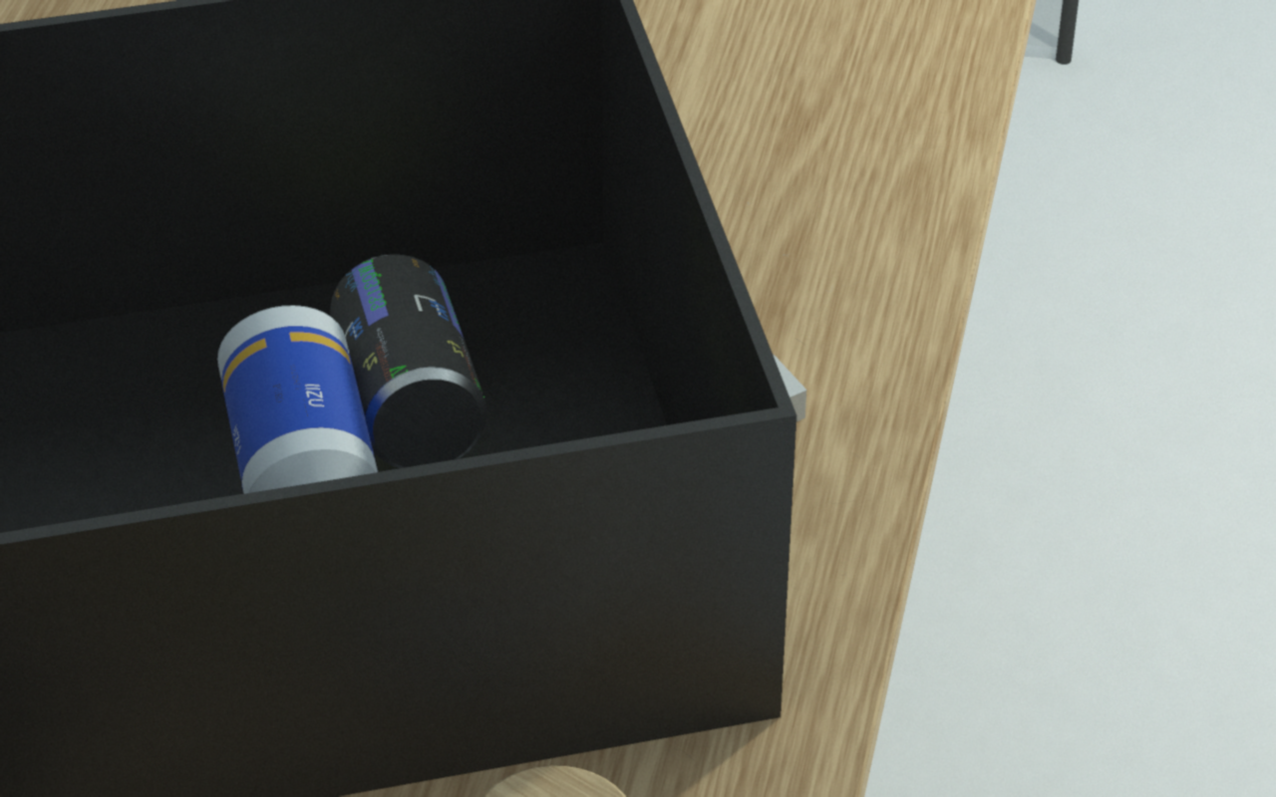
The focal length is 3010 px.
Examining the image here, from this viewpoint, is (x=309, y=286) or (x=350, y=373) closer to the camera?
(x=350, y=373)

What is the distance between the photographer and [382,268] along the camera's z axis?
1.651m

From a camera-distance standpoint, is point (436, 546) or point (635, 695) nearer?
point (436, 546)

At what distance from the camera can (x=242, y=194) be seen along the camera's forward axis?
1.764 metres

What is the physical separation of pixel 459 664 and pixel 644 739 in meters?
0.126

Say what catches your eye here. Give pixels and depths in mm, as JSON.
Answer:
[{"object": "can", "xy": [409, 362], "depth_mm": 1577}]

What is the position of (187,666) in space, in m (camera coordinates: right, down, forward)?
(-0.217, 0.130, 1.449)

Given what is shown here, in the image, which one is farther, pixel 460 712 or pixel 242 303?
pixel 242 303

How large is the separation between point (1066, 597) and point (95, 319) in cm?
116.7

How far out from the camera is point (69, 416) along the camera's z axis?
1.740m

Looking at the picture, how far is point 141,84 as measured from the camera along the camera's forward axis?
1694 mm

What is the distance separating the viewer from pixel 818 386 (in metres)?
1.765

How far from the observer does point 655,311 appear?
5.626 feet

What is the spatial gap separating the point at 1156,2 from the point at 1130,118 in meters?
0.215

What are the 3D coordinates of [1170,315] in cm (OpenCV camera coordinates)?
(52.8, -8.2, 297.6)

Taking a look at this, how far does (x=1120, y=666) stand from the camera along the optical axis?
2.640 m

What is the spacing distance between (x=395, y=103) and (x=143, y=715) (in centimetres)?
44.1

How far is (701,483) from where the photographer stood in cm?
144.5
